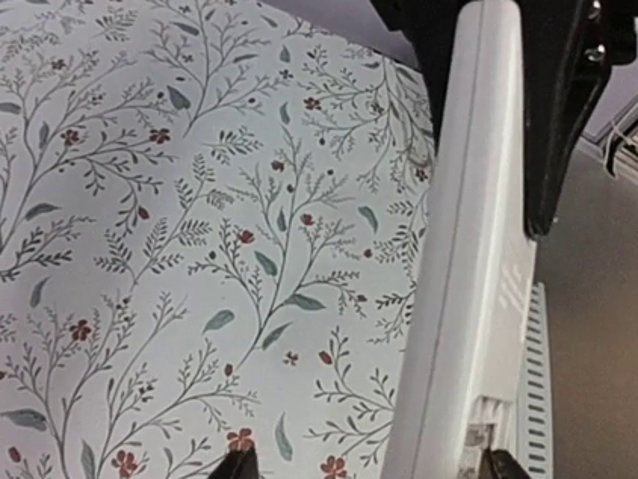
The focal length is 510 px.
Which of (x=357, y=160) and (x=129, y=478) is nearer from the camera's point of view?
(x=129, y=478)

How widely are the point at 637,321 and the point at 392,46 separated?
45.6 centimetres

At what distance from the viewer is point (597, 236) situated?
0.560 m

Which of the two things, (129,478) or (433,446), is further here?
(129,478)

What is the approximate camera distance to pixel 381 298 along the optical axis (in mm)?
403

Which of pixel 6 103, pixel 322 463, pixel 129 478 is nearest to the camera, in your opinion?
pixel 129 478

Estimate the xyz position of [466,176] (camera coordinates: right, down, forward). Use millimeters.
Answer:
(30, -13, 102)

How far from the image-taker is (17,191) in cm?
33.6

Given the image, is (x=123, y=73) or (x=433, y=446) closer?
(x=433, y=446)

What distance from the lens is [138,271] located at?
0.342m

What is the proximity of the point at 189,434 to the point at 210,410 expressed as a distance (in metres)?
0.021

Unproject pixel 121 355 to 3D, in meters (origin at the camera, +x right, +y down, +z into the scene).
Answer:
(-0.126, 0.074, 0.307)

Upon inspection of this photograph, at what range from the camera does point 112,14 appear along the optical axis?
47.2 cm

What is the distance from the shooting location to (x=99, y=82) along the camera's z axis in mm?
419

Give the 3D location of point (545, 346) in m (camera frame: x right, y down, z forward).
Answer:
(0.205, 0.101, 0.434)

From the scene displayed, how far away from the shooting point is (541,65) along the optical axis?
111mm

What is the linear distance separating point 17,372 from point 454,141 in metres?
0.292

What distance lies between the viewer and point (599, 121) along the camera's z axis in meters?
0.665

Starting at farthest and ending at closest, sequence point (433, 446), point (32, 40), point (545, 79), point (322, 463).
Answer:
point (32, 40) > point (322, 463) > point (545, 79) > point (433, 446)

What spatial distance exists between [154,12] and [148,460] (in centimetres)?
43.5

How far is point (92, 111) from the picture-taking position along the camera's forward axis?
0.399 meters

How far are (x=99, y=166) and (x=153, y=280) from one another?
0.106 m

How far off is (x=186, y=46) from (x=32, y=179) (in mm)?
219
